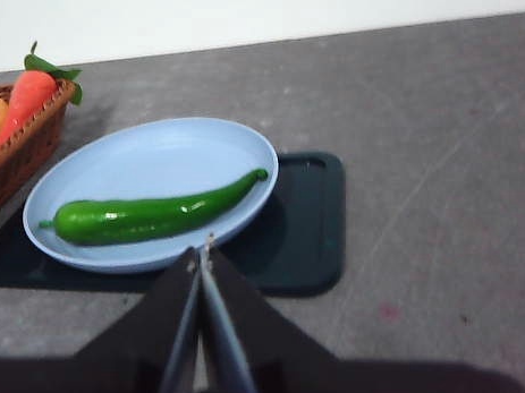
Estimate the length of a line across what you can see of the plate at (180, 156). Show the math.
Physical size ≈ 19.1 cm
Edge pixels: (34, 243), (272, 145)
Apparent size = √((272 - 34)² + (243 - 145)²) = 257 px
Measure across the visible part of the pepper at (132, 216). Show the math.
Physical size ≈ 13.8 cm
Edge pixels: (55, 230), (244, 197)
Apparent size = √((244 - 55)² + (230 - 197)²) = 192 px
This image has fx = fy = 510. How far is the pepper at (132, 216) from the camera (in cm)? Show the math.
Depth = focal length × physical size / apparent size = 510 × 13.8 / 192 = 36.7 cm
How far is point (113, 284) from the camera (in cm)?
33.6
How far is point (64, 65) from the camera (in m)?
0.811
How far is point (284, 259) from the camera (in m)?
0.329
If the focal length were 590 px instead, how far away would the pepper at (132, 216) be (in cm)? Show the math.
Depth = focal length × physical size / apparent size = 590 × 13.8 / 192 = 42.4 cm
